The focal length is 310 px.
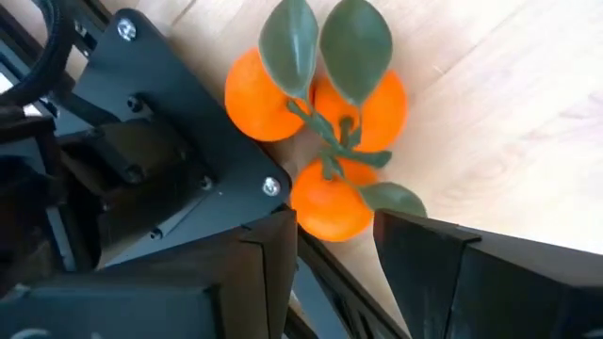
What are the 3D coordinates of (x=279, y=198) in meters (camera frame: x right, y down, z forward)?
(-0.012, 0.014, 0.151)

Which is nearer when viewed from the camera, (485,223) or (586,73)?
(586,73)

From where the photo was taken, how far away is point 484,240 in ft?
0.201

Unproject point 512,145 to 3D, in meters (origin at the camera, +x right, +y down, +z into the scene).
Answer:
(0.095, -0.012, 0.138)

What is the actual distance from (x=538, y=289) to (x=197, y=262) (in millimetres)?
52

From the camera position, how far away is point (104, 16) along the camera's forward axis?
15.9 centimetres

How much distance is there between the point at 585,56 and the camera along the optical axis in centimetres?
12.2

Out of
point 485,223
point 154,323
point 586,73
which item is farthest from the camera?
point 485,223

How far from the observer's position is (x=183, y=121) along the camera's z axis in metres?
0.152

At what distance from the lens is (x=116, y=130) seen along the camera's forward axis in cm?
12.7

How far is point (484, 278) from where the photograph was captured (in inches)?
2.15

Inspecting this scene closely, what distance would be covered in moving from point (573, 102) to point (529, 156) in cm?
2.7

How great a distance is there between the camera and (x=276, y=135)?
0.449 feet

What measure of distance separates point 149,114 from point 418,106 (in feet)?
0.433

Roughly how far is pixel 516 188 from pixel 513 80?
50 mm

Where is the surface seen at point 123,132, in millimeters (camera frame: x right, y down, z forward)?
(-77, -17, 130)

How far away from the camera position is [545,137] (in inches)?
5.26

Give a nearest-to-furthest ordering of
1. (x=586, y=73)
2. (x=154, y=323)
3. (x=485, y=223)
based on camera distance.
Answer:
(x=154, y=323) < (x=586, y=73) < (x=485, y=223)

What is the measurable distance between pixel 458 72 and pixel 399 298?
0.102m

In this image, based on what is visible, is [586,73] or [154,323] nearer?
[154,323]

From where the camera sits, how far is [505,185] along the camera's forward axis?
0.471 ft

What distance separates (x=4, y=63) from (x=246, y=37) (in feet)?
0.485
